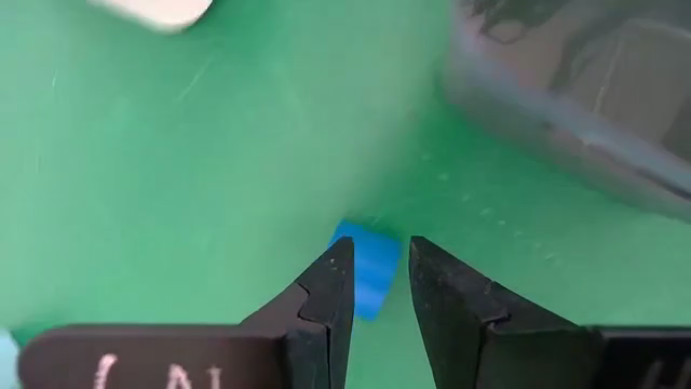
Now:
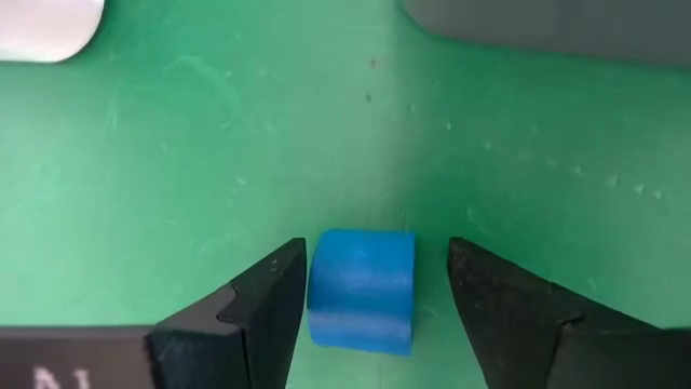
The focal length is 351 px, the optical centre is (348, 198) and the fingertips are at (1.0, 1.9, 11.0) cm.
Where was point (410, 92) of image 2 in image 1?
[425, 146]
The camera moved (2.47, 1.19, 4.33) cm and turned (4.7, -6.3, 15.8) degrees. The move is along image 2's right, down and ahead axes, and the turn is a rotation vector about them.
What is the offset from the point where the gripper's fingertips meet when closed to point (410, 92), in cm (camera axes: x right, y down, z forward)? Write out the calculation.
Same point in image 1: (425, 146)
Lens distortion: small
With the camera's turn undone = (425, 146) rotated by (-4.7, 6.3, -15.8) degrees = (451, 149)
Shift in y = 149 - 92 = 57 px
Pixels from centre = 149 - 198 = -49 px
Depth = (focal length · move down - pixels from centre · move ahead) / shift = (351 · 1.19 - (-49) · 4.33) / 57 = (417.69 - (-212.17)) / 57 = 629.86 / 57 = 11.1 cm
Right of the camera = (x - centre x) · depth / focal length = (410 - 348) · 11.1 / 351 = 2.0 cm
Down from the camera = (y - centre y) · depth / focal length = (92 - 198) · 11.1 / 351 = -3.4 cm
Offset = (right, down, depth) - fingertips = (2.0, -3.4, 11.1) - (1.0, 1.9, 11.0) = (1.0, -5.3, 0.1) cm
Would closing now pinch that exact spot? no
